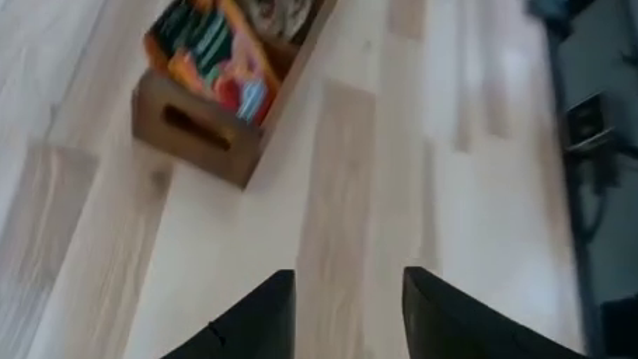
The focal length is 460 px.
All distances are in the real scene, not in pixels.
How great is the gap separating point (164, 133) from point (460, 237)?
22.3 cm

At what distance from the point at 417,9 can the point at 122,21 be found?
262 mm

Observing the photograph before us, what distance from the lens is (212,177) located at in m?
0.292

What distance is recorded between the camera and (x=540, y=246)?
1.204 feet

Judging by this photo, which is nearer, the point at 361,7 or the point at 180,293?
the point at 180,293

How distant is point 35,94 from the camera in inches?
10.84

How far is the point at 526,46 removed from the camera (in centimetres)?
47.5

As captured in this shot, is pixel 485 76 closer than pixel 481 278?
No

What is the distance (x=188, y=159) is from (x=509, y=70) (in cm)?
32.5

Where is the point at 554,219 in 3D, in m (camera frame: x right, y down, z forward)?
(0.199, 0.034, 0.385)

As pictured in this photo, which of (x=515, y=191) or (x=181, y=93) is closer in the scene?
(x=181, y=93)

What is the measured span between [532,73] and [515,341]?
17.77 inches

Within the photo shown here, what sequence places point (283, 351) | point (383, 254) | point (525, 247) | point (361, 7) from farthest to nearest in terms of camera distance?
point (361, 7) → point (525, 247) → point (383, 254) → point (283, 351)

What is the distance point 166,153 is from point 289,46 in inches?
4.12

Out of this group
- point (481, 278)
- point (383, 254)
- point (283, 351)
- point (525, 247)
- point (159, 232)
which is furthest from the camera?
point (525, 247)

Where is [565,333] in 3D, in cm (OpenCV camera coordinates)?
(18.8, 11.7, 33.9)

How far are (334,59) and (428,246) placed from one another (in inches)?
6.53

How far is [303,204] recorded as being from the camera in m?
0.307

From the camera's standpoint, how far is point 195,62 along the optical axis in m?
0.247

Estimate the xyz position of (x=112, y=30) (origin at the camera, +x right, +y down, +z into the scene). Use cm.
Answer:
(-14.1, -10.2, 31.4)

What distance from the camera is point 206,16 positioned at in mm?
261

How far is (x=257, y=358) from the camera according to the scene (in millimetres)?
63

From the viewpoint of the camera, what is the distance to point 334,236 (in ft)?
1.001
